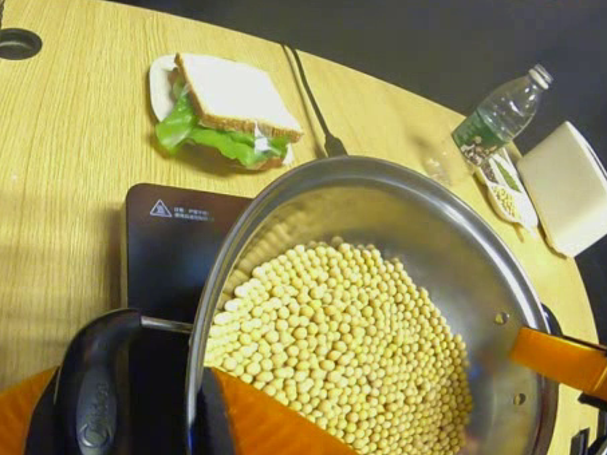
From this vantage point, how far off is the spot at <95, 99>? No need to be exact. Looks like 30 cm.
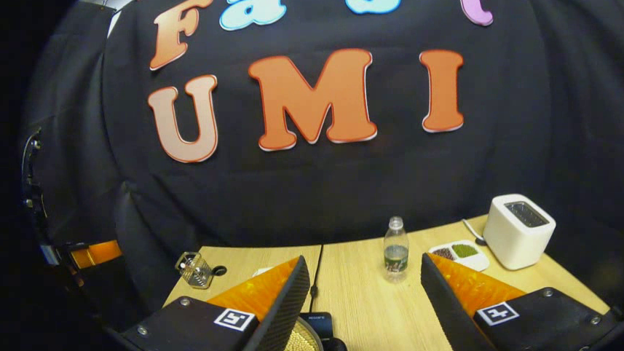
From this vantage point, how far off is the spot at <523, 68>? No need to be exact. Looks like 53 cm.
